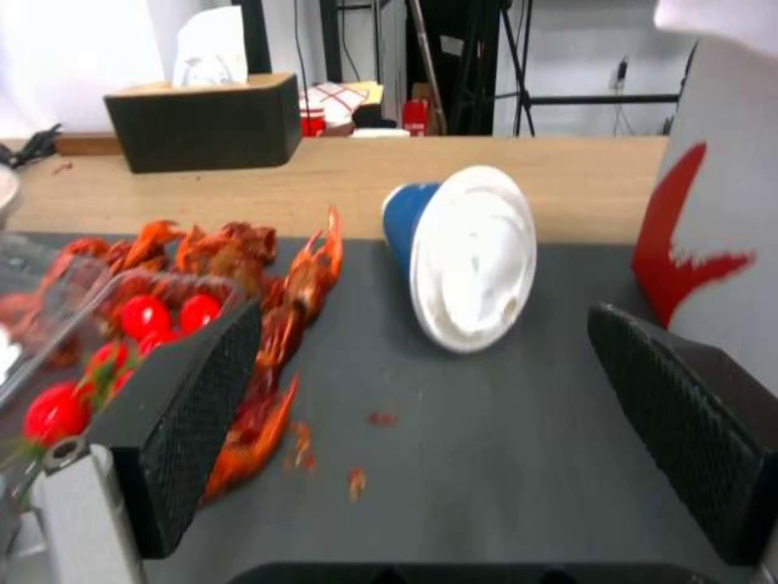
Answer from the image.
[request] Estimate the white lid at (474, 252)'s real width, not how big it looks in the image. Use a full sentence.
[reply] From the image, the width of the white lid at (474, 252) is estimated at 0.082 m.
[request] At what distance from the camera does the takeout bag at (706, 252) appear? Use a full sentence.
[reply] Seen from the camera, the takeout bag at (706, 252) lies at a depth of 0.207 m.
